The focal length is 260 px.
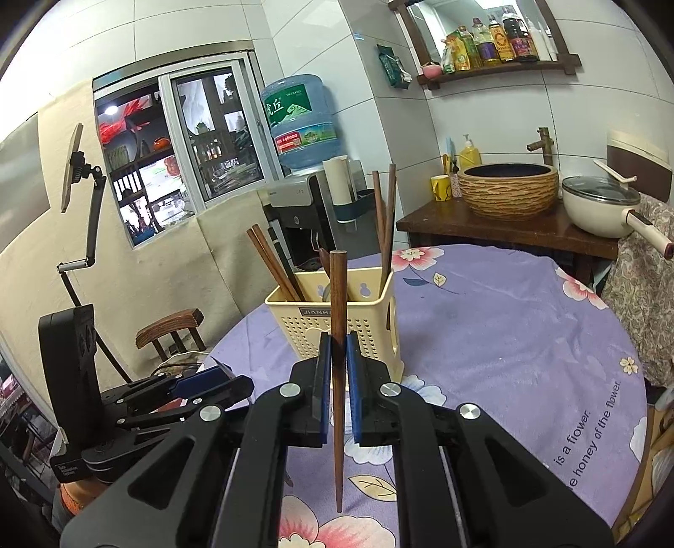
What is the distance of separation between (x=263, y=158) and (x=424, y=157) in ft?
2.41

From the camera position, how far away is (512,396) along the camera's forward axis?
0.23m

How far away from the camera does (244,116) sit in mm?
1024

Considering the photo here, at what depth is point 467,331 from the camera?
357 mm

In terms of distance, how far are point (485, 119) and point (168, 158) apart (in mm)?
1433

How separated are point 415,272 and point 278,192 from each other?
0.70m

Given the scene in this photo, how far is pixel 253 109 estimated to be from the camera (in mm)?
1005

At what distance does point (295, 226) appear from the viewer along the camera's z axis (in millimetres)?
1060

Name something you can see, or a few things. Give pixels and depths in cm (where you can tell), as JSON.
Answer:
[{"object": "wooden chair", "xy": [172, 329], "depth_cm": 66.1}, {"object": "sliding window", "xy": [177, 147]}, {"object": "woven basin", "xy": [508, 189], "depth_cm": 59.3}, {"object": "dark wood counter", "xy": [485, 229], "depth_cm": 67.7}]

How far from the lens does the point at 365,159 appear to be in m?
0.97

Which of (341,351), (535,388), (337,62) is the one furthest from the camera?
(337,62)

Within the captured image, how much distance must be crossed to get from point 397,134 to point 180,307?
3.671ft

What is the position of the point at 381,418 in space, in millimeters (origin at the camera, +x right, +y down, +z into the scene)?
(14, 46, 71)

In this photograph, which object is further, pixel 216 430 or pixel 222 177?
pixel 222 177

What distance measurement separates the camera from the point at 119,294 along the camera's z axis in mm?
757

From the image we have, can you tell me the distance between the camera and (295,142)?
2.890ft

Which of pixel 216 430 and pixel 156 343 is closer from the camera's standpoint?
pixel 216 430

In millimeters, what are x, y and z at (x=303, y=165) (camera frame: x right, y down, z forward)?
(-133, -425, 963)
